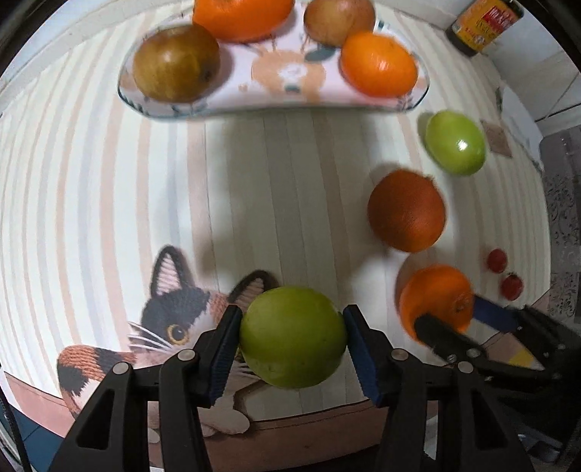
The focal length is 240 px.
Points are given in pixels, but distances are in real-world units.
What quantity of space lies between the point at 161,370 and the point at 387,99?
8.27 inches

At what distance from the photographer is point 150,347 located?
136 mm

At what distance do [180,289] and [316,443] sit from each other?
17.8 centimetres

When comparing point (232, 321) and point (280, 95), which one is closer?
point (232, 321)

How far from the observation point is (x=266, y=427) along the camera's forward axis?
0.143 metres

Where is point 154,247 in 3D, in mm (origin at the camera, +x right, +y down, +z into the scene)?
(-95, 7, 143)

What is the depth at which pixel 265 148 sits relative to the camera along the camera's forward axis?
0.158 meters

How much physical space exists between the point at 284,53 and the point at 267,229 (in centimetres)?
15.6

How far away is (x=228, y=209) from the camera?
0.497 ft

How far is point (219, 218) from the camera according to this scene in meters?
0.150

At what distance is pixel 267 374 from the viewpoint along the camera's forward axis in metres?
0.092

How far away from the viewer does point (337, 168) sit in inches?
6.44

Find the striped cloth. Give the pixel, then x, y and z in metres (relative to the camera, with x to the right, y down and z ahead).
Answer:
(98, 203), at (-0.152, -0.029, 0.138)

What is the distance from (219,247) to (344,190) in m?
0.096

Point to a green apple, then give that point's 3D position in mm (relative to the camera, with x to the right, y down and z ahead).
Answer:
[292,337], at (1, 41, 89)

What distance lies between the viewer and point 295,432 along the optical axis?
0.145 metres

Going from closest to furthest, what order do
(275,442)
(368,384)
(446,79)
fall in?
(368,384), (275,442), (446,79)

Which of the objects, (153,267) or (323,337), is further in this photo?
(153,267)

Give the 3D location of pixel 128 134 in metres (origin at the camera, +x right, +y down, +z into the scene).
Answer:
(-0.132, -0.085, 0.144)
